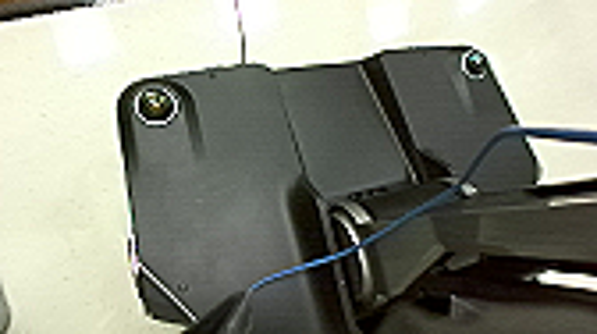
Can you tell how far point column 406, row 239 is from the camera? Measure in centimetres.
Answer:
about 30.3 cm
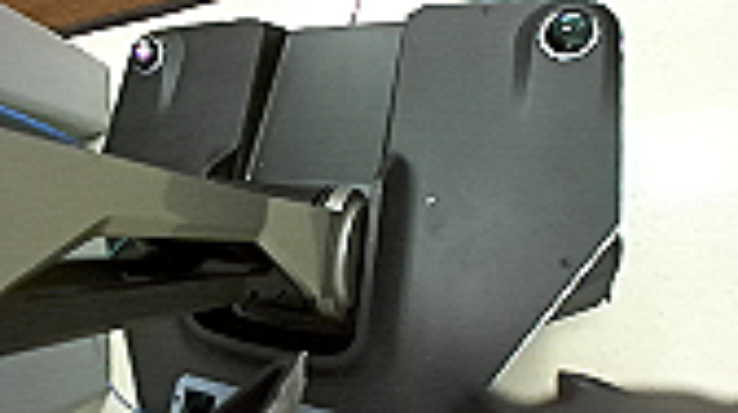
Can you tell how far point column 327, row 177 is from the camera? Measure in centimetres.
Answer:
about 47.2 cm
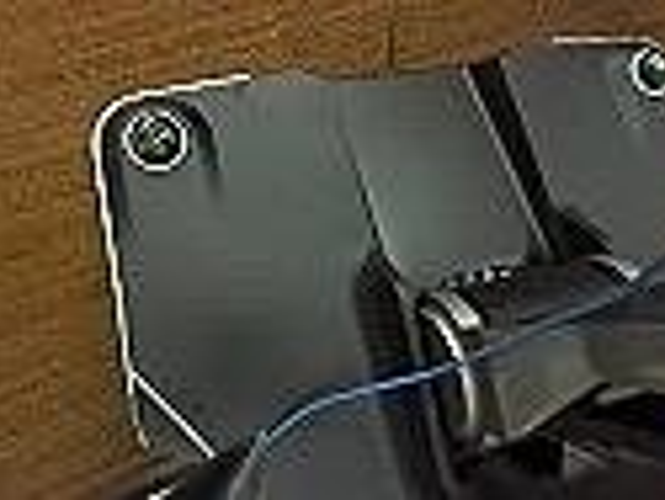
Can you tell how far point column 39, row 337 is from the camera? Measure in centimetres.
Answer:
about 64.9 cm
